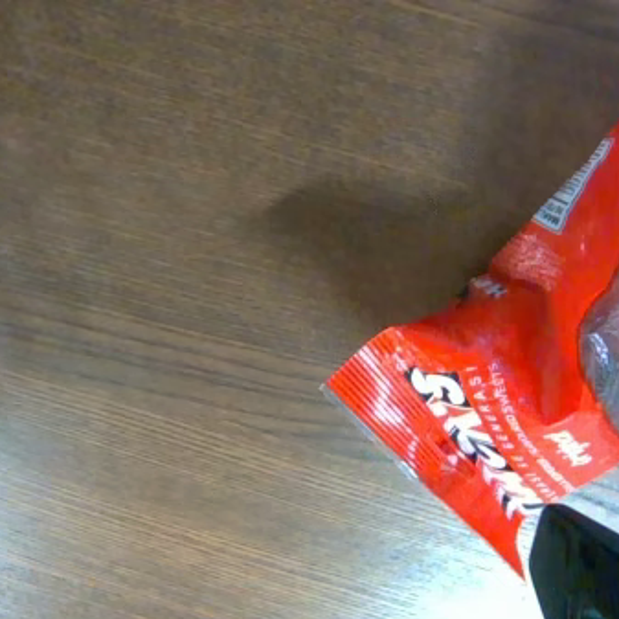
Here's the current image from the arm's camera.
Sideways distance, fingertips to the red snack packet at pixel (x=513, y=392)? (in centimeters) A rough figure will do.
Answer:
right 8 cm
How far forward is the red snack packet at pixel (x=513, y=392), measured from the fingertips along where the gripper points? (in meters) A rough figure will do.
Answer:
around 0.08 m
